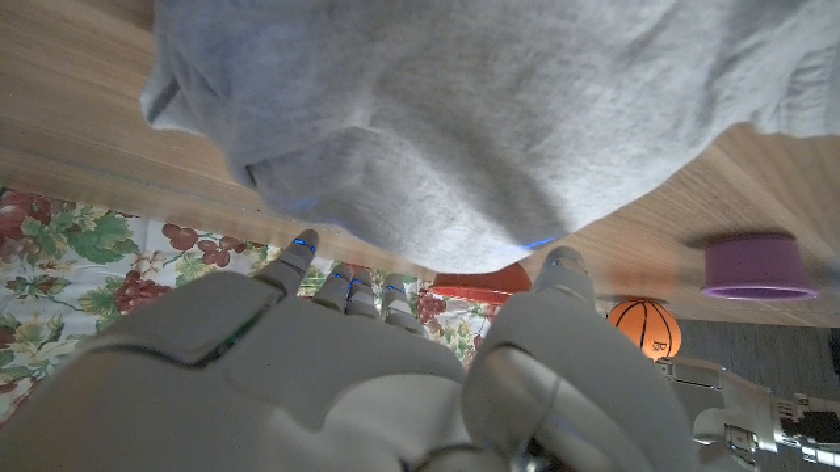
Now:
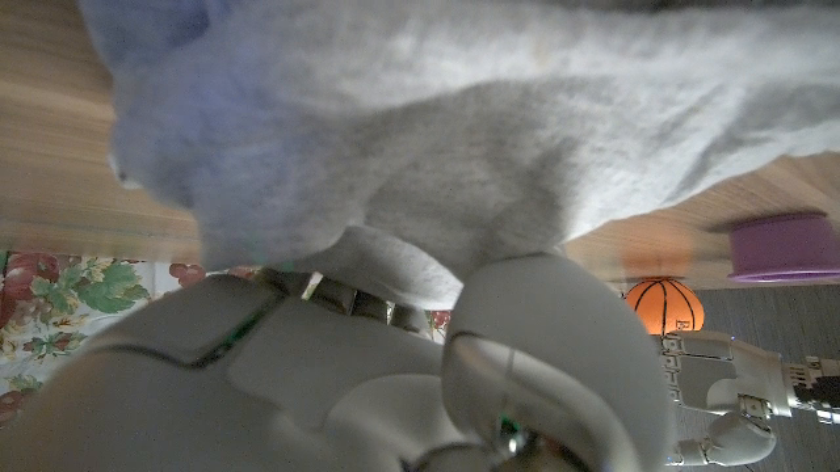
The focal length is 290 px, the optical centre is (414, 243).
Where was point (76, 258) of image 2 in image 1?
[71, 204]
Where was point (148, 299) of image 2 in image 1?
[138, 255]
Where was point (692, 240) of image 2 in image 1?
[672, 254]
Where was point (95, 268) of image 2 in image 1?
[88, 216]
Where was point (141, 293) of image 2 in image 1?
[131, 247]
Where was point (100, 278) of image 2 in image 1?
[92, 227]
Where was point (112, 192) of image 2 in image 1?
[117, 125]
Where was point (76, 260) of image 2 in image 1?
[71, 206]
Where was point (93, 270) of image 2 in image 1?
[86, 219]
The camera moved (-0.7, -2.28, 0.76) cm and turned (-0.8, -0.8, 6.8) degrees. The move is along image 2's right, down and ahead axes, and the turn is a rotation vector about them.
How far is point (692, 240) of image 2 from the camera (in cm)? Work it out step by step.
Same point in image 1: (672, 254)
Lens distortion: small
Without the rotation = (672, 254) rotated by (0.8, 0.8, -6.8) degrees = (679, 219)
Disparity in y = 219 - 240 = -21 px
Pixels from centre = 219 - 243 = -24 px
Depth = (focal length * move down - pixels from centre * move ahead) / disparity = (290 * (-2.28) - (-24) * 0.76) / (-21) = (-661.2 - (-18.24)) / (-21) = -642.96 / (-21) = 30.6 cm
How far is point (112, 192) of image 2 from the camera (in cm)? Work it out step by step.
Same point in image 1: (117, 125)
Lens distortion: small, but non-square pixels can throw off triangulation
Depth ≈ 21.4 cm
